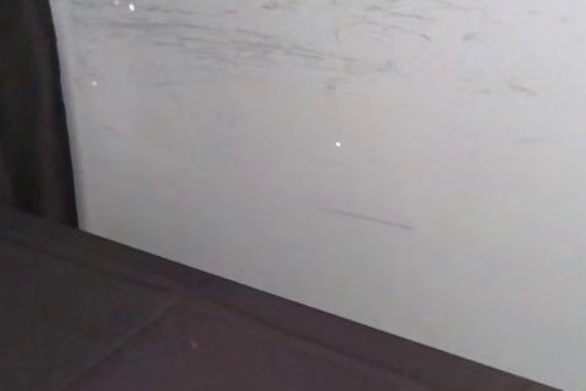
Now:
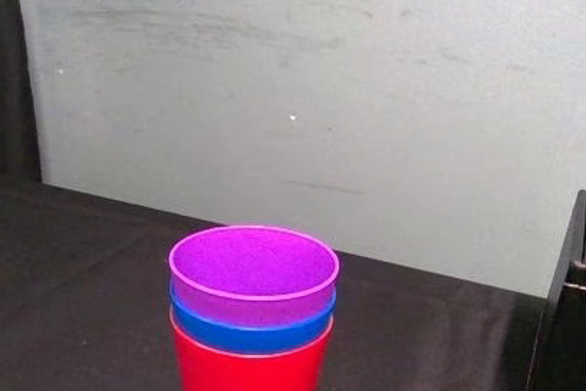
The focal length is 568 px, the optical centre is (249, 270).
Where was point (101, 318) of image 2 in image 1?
out of view
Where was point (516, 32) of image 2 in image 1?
out of view
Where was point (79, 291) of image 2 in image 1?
[98, 389]
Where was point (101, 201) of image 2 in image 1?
[128, 254]
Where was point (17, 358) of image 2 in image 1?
out of view
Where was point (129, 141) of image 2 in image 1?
[164, 159]
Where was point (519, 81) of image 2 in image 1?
out of view
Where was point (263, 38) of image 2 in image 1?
[308, 58]
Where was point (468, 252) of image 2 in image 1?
[528, 298]
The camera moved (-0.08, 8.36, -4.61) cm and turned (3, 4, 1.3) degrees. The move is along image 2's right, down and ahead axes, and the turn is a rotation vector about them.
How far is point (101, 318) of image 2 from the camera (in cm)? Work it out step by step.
Same point in image 1: out of view, so can't triangulate
Depth by eye: about 36.8 cm
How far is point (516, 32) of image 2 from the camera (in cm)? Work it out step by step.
Same point in image 1: out of view, so can't triangulate
Depth by eye: about 60.8 cm
